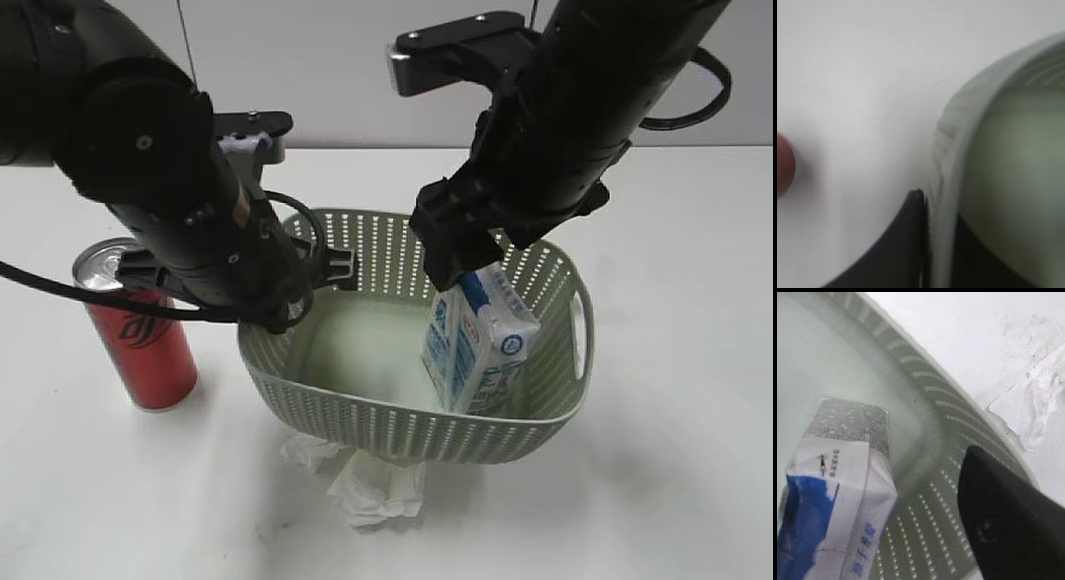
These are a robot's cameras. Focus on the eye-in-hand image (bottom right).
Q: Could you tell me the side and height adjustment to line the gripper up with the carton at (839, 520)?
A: Left: 1 cm, down: 1 cm
